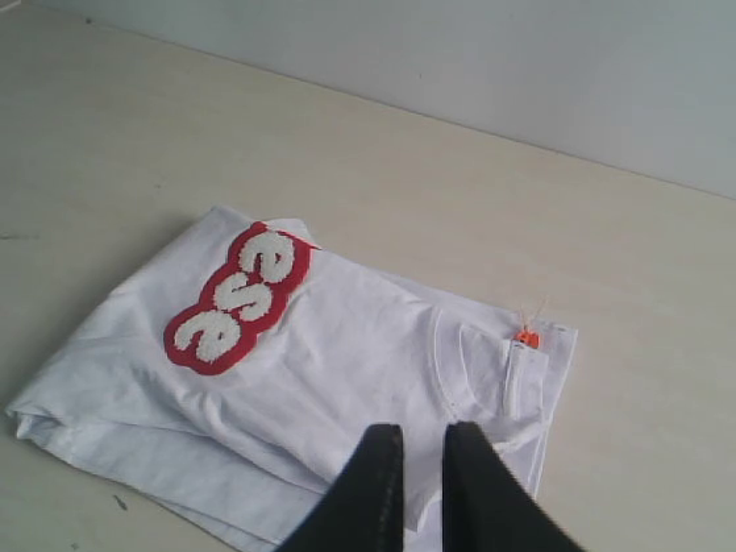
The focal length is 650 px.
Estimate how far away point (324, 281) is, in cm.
47.8
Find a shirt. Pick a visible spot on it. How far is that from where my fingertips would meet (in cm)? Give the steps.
Where the fingertips would meet: at (427, 474), depth ≈ 12.0 cm
Shirt: at (356, 356), depth ≈ 44.8 cm
Forward = object depth − fingertip depth = 44.8 − 12.0 = 32.8 cm
Right of the fingertips ≈ -4.5 cm
Down from the fingertips ≈ 1.1 cm
Straight-line distance = √(forward² + right² + down²) = √(32.8² + (-4.5)² + 1.1²) = 33.1 cm
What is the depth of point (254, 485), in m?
0.40
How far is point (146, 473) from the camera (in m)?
0.41
